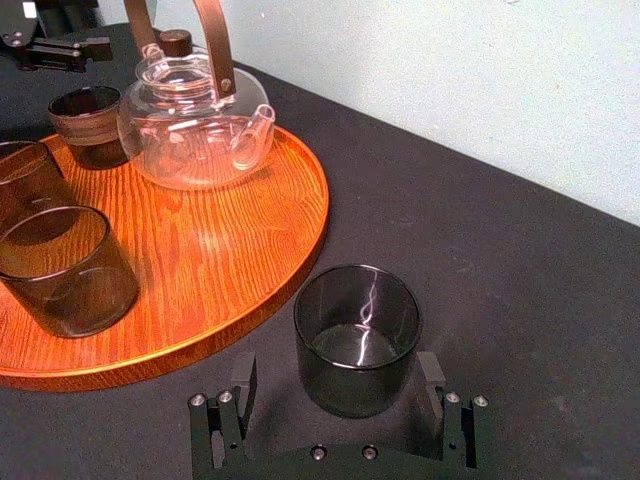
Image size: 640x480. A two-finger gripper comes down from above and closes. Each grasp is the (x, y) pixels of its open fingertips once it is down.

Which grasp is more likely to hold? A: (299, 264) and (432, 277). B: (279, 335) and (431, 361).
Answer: B

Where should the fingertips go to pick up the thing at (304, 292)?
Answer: [[279, 328], [435, 347]]

